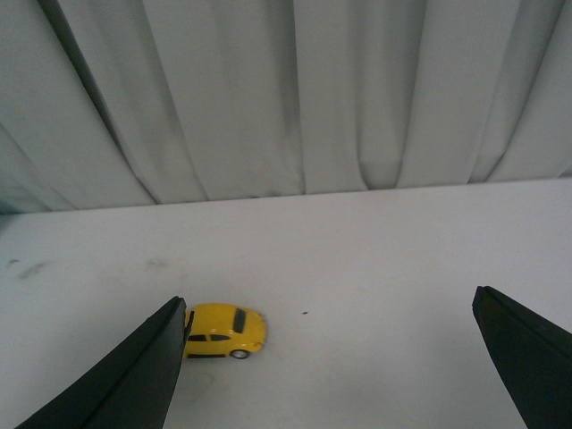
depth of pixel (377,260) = 42 cm
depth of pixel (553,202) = 46 cm
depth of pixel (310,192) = 51 cm
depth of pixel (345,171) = 47 cm
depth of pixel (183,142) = 45 cm
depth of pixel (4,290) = 46 cm
